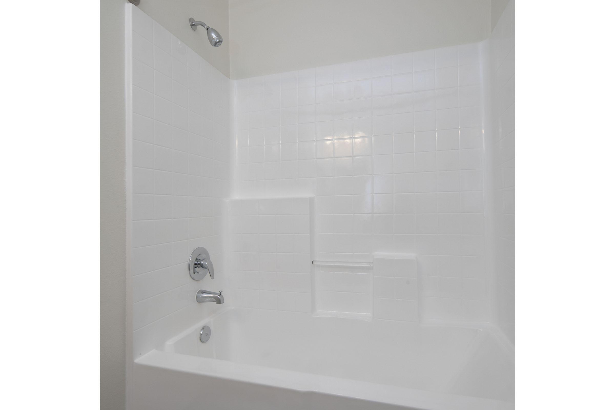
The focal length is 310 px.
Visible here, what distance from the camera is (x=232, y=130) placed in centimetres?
209

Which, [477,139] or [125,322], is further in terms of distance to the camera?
[477,139]

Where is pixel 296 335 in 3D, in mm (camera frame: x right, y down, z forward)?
(-63, 778, 1840)

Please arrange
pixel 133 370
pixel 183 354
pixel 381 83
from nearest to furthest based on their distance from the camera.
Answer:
1. pixel 133 370
2. pixel 183 354
3. pixel 381 83

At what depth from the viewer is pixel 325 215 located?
1.90 meters

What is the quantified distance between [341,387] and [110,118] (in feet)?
4.28

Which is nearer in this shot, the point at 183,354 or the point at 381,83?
the point at 183,354

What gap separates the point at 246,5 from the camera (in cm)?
207

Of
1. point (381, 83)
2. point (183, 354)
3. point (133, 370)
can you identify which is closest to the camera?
point (133, 370)

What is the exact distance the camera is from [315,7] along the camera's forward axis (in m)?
1.93

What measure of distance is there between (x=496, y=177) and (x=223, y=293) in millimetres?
1693

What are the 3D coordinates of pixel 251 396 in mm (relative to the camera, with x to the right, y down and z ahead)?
(-197, 672, 1086)

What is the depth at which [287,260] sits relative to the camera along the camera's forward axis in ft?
6.25

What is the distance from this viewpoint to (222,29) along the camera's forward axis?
205 cm

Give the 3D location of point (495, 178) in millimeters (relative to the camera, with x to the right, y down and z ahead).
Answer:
(943, -132, 1547)

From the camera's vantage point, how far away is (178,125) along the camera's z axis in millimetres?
1584

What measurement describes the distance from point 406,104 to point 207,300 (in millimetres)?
1564

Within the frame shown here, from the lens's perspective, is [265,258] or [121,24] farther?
[265,258]

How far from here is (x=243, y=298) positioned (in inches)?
77.9

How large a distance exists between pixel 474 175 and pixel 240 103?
152 cm

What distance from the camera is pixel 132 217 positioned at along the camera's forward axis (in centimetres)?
128

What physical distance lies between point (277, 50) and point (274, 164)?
75 cm

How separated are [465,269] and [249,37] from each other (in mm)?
1971
